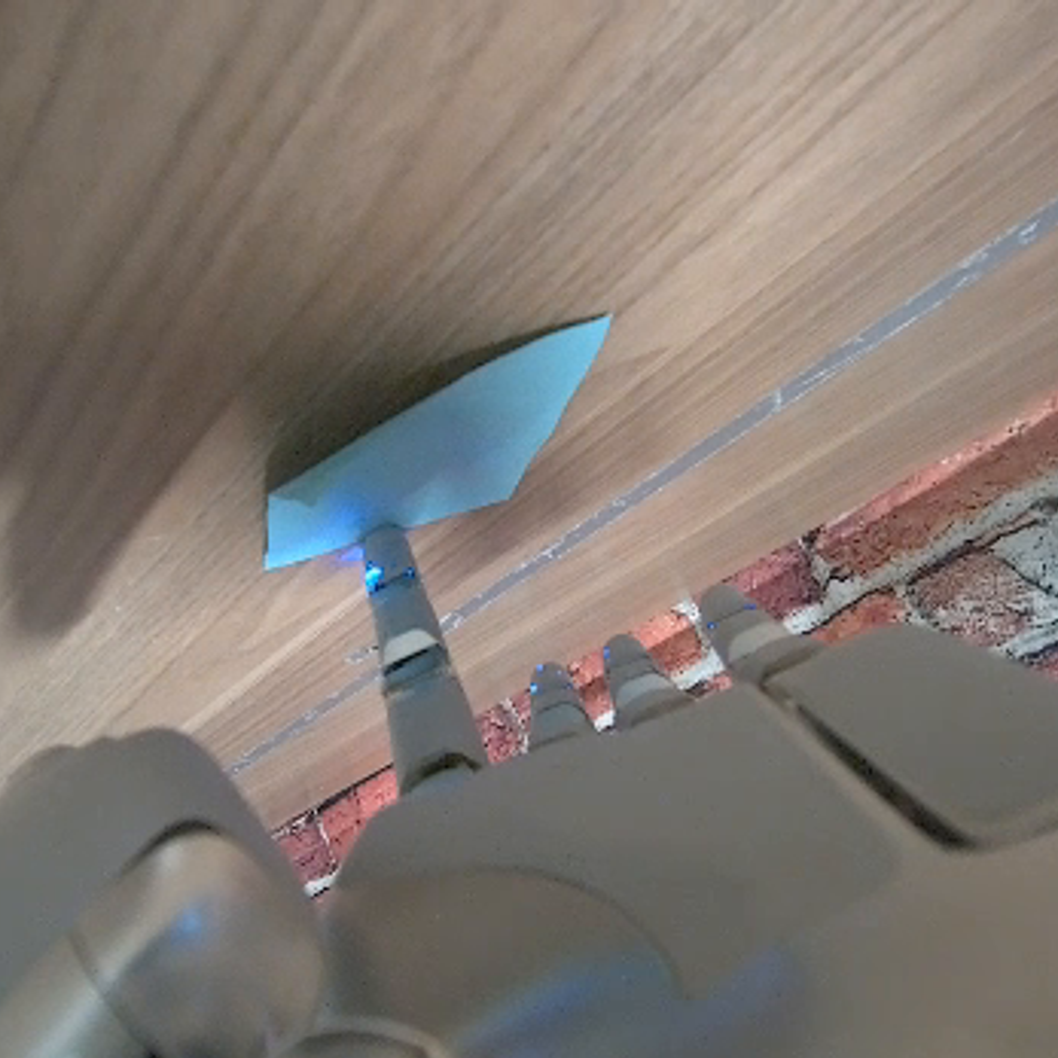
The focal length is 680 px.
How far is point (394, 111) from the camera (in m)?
0.088
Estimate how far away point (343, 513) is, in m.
0.172
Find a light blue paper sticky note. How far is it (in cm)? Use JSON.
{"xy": [434, 468], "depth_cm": 17.1}
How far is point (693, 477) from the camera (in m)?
0.266
